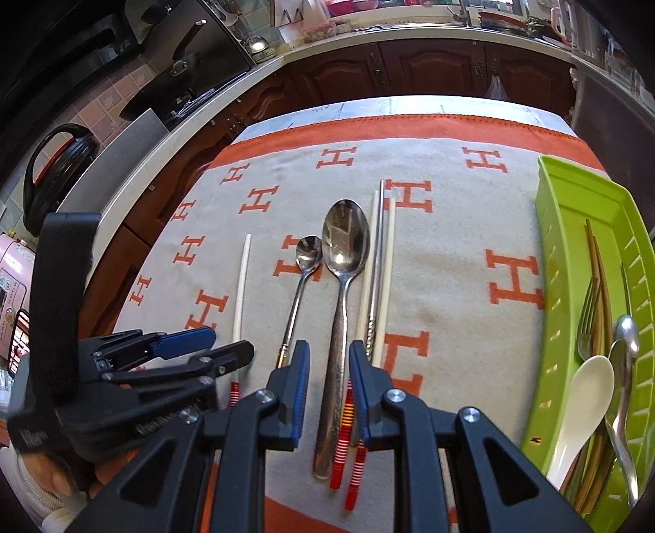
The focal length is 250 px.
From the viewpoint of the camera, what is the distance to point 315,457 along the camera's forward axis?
0.426ft

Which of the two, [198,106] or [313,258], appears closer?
[313,258]

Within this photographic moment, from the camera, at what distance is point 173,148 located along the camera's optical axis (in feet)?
1.278

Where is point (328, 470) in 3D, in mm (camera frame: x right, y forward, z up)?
(0, 122, -116)

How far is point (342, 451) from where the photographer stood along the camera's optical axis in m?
0.124

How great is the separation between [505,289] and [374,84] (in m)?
0.891

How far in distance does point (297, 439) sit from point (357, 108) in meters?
0.458

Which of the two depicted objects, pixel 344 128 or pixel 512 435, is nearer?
pixel 512 435

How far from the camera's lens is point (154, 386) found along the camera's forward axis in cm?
9.3

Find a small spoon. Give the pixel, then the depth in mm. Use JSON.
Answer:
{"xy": [309, 254], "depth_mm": 203}

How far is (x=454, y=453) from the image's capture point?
2.37 inches

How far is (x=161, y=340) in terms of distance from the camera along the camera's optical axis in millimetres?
158

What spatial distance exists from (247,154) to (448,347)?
407 mm

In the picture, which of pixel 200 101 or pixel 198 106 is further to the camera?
pixel 200 101

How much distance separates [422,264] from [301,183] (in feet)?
0.561

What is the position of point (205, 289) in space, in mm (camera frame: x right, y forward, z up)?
(-127, 236, -7)

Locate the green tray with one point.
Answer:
[549,254]

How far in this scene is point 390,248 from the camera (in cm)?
19.0

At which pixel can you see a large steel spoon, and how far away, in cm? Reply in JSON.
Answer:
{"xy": [342, 279], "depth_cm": 18.4}

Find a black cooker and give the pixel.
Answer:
[57, 163]

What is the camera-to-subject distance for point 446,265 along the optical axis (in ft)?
0.548
